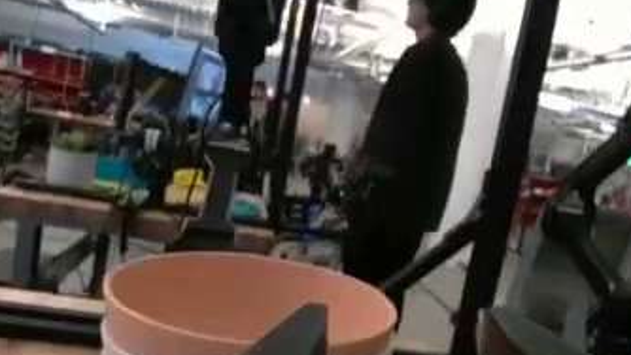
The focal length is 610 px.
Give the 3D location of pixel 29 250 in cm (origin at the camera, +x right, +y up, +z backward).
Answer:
(-83.5, -21.7, -184.1)

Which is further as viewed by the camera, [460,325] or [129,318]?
[460,325]

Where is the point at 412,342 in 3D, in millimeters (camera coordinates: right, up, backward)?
(151, -255, -918)

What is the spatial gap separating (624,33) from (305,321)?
5.552 metres

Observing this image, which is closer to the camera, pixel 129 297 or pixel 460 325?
pixel 129 297

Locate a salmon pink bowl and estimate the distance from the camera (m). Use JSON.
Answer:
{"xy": [246, 304], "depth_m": 0.378}

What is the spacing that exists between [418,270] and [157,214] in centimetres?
120.2

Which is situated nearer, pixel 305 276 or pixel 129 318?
pixel 129 318

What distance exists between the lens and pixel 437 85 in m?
2.149

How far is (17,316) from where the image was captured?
77.4 cm

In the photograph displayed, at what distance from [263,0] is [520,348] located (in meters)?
0.617

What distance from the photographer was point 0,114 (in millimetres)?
5422

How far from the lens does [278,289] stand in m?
0.380

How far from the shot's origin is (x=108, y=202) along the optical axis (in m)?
1.870

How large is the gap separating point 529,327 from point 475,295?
749 millimetres

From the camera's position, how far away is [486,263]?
31.42 inches

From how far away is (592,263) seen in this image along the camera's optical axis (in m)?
0.875

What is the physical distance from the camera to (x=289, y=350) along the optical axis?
84 mm
